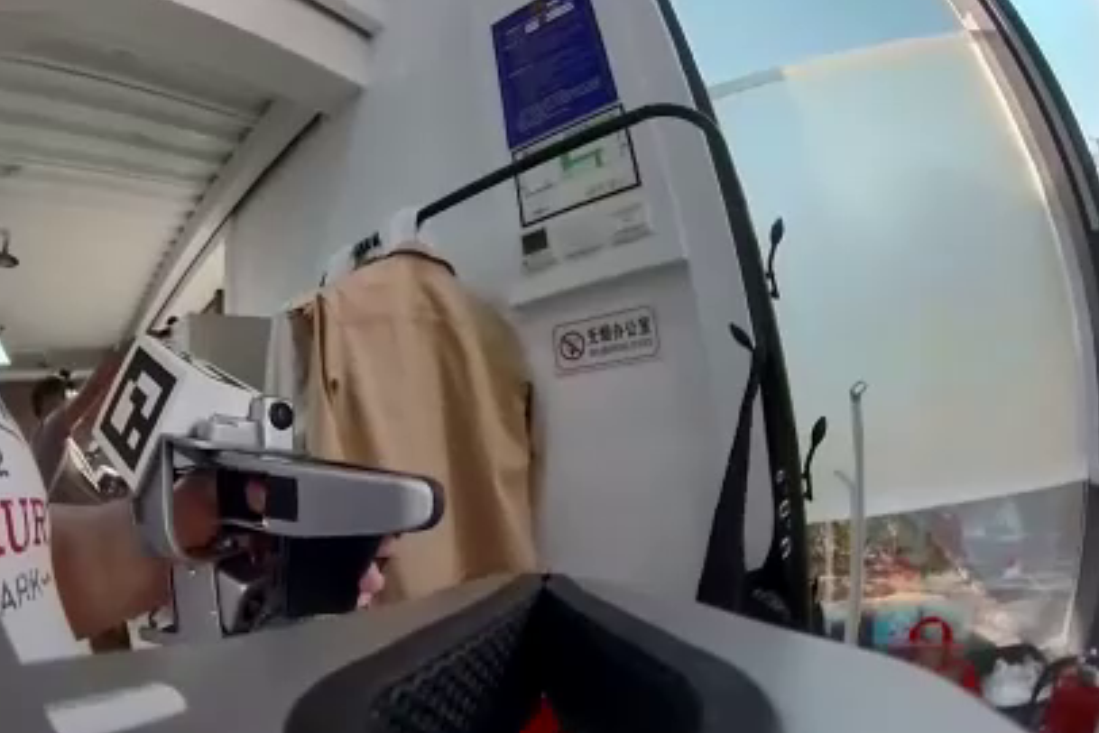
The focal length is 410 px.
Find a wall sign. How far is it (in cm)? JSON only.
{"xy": [621, 339], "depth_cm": 88.6}
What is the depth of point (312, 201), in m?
1.452
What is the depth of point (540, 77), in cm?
91.2
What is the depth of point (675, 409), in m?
0.829
